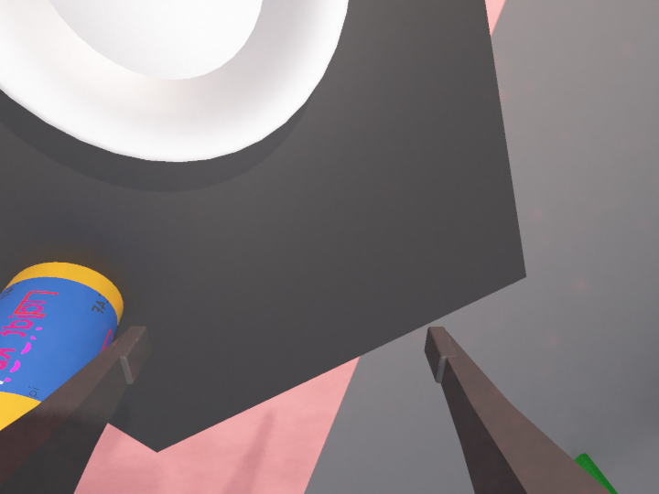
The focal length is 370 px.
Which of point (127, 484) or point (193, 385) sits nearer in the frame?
point (193, 385)

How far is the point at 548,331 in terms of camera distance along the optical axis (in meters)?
1.65

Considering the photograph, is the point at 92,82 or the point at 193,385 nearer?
the point at 92,82

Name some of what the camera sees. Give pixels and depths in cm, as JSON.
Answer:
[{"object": "bottle", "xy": [51, 331], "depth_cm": 18.7}]

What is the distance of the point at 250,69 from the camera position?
0.605 feet

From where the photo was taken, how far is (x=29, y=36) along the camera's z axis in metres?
0.16

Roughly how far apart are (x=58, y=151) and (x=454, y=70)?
221mm

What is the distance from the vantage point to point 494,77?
0.22 meters

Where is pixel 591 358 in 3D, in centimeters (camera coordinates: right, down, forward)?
(130.7, 55.4, 184.7)

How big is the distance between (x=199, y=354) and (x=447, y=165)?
23.1cm

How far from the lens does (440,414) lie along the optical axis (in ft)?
6.03

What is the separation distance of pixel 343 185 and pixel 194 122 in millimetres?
95

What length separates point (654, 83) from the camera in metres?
1.09

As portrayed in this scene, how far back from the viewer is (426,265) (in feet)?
0.95

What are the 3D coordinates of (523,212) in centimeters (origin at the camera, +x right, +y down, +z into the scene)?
(65.6, -11.6, 125.1)

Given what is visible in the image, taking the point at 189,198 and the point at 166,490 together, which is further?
the point at 166,490

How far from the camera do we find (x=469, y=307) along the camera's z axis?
1.45m

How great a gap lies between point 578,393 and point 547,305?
0.86m
